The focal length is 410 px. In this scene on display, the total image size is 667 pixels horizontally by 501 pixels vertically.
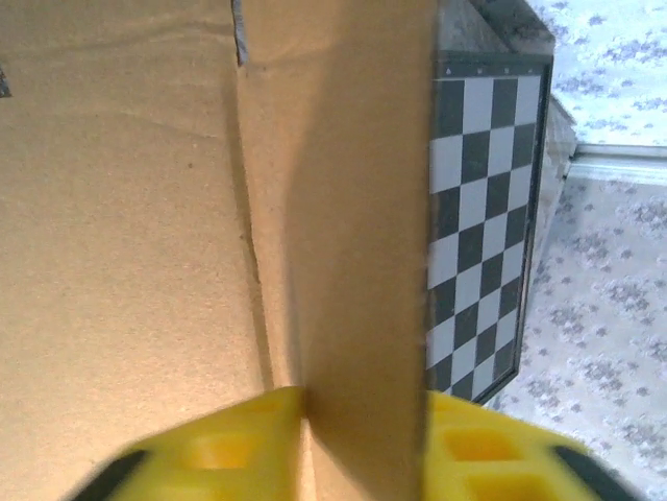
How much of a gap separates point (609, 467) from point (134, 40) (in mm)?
696

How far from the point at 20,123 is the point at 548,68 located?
1.336 feet

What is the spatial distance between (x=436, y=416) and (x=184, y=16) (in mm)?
214

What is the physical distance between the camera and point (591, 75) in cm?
41.7

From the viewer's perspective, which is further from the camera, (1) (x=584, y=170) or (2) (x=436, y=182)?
(1) (x=584, y=170)

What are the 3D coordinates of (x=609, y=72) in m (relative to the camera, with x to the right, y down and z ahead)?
(0.271, -0.178, 0.404)

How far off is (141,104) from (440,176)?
0.209 meters

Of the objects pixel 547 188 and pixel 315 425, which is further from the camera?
pixel 547 188

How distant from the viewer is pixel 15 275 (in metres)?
0.188

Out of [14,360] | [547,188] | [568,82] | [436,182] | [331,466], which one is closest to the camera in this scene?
[331,466]

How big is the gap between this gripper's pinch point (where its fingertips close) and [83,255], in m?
0.172

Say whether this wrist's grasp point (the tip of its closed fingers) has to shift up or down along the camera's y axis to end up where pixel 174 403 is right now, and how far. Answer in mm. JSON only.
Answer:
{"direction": "down", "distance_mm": 52}

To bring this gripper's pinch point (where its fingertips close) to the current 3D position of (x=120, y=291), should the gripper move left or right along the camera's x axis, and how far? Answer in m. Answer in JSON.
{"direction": "left", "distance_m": 0.118}

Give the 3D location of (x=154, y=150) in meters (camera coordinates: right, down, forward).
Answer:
(-0.094, -0.051, 0.209)

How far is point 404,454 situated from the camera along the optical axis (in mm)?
68

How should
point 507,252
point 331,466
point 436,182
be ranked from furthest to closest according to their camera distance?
point 507,252
point 436,182
point 331,466

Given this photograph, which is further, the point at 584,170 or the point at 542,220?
the point at 584,170

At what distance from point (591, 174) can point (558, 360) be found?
0.285 m

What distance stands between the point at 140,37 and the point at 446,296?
0.946 ft

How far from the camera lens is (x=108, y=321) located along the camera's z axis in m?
0.216

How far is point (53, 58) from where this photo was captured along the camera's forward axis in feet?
0.580

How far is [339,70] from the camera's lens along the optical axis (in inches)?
2.93

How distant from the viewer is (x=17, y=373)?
0.647ft

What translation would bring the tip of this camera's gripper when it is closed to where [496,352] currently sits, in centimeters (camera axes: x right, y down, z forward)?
(17.2, 7.6, 35.5)

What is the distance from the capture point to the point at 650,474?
1.674ft

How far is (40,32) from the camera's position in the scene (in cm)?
17.2

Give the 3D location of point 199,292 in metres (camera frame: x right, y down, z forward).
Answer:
(-0.080, 0.024, 0.234)
